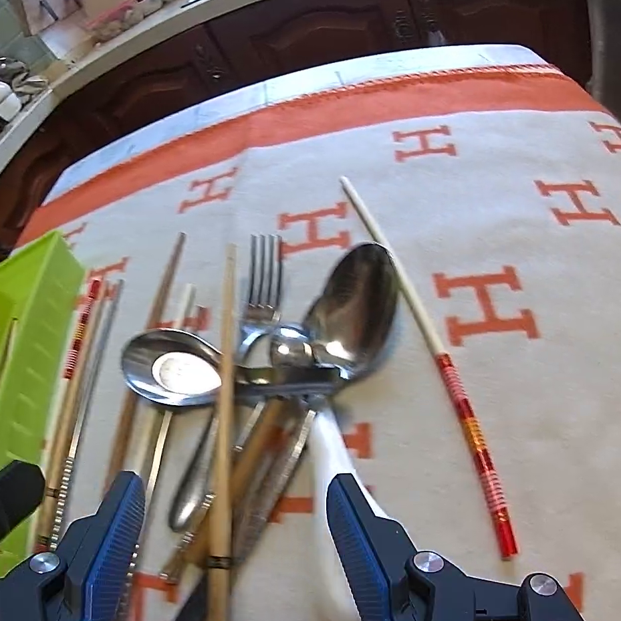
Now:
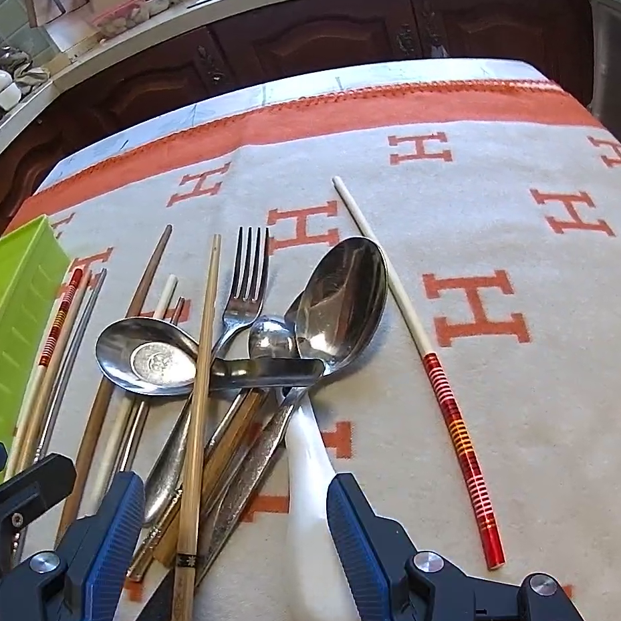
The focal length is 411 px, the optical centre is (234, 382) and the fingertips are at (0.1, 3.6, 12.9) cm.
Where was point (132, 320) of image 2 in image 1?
[153, 332]
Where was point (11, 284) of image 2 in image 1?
[29, 299]
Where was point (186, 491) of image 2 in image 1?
[216, 496]
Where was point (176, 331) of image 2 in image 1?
[196, 341]
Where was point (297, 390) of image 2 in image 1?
[317, 396]
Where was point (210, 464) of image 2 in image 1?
[238, 469]
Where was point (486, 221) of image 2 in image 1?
[493, 216]
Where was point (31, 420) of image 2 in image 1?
[60, 433]
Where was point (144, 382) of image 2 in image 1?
[170, 392]
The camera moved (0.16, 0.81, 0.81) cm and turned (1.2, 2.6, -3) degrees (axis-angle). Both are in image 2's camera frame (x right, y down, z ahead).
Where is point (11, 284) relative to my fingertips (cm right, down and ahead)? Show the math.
In image 1: (29, 299)
Lens distortion: too large to triangulate
Depth by eye ≈ 26.3 cm
Right of the camera ≈ -16.4 cm
Down from the camera ≈ -7.2 cm
Offset = (right, down, depth) - fingertips = (-16.4, -7.2, 26.3) - (0.1, 3.6, 12.9) = (-16.5, -10.8, 13.4) cm
Would closing now pinch that exact spot? no
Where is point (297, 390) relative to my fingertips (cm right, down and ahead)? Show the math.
In image 1: (317, 396)
Lens distortion: small
Corrected for the turn = (317, 396) rotated by (-1.2, -2.6, 3) degrees = (297, 408)
Disparity in y = 408 - 390 = 18 px
Pixels from centre = 408 - 382 = 26 px
Depth = (focal length × move down - pixels from centre × move ahead) / disparity = (411 × 0.81 - 26 × 0.81) / 18 = (332.91 - 21.06) / 18 = 311.85 / 18 = 17.3 cm
Right of the camera = (x - centre x) × depth / focal length = (297 - 234) × 17.3 / 411 = 2.7 cm
Down from the camera = (y - centre y) × depth / focal length = (390 - 382) × 17.3 / 411 = 0.3 cm
Offset = (right, down, depth) - fingertips = (2.7, 0.3, 17.3) - (0.1, 3.6, 12.9) = (2.6, -3.3, 4.4) cm
Would closing now pinch that exact spot? no
